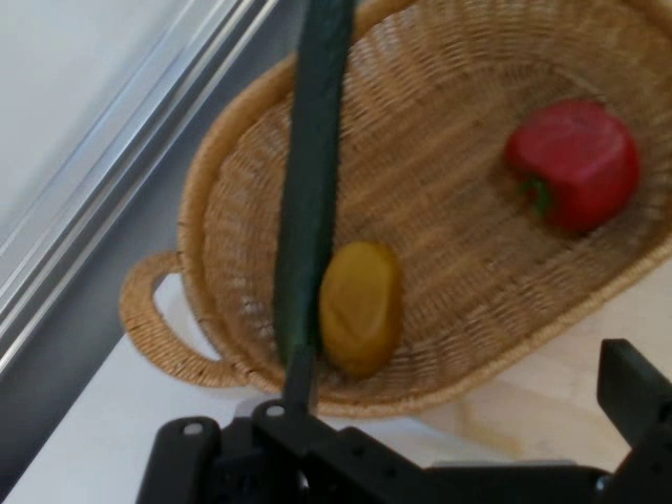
**If someone pokes the left side of the cucumber @ [310, 179] from the camera's perspective, does it slide farther or closer with respect to the red pepper @ [576, 162]?
1) farther
2) closer**
2) closer

**If an object sitting exactly at the photo's centre swapped places with the red pepper @ [576, 162], which way would the red pepper @ [576, 162] move, right or left?
1) right
2) left**
2) left

